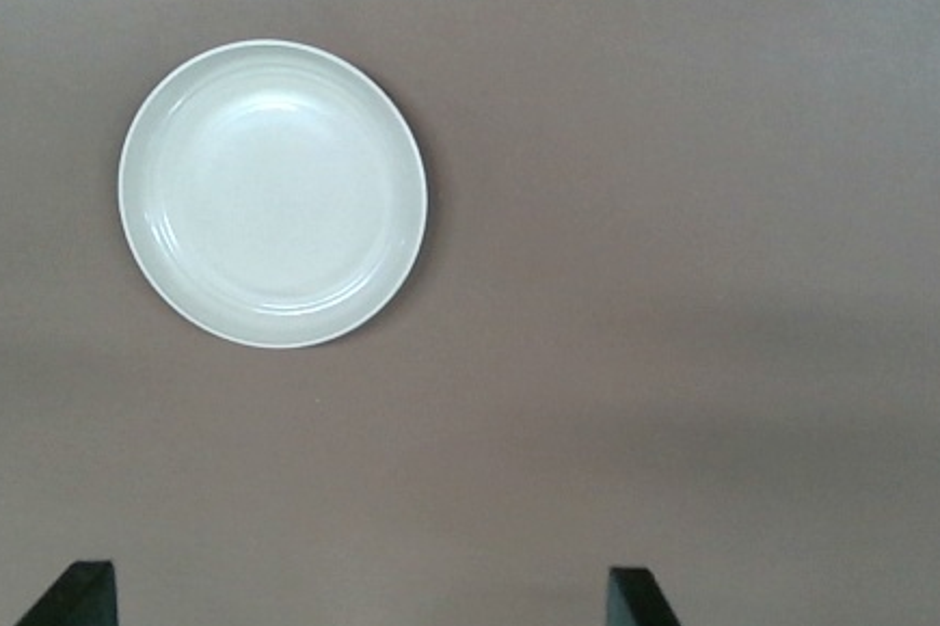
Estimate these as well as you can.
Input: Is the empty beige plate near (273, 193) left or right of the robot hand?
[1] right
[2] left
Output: [2] left
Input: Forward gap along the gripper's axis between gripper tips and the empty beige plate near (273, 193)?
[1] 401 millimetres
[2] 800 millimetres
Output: [1] 401 millimetres
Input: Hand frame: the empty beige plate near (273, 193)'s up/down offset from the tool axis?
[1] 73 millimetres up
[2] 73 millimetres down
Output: [1] 73 millimetres up
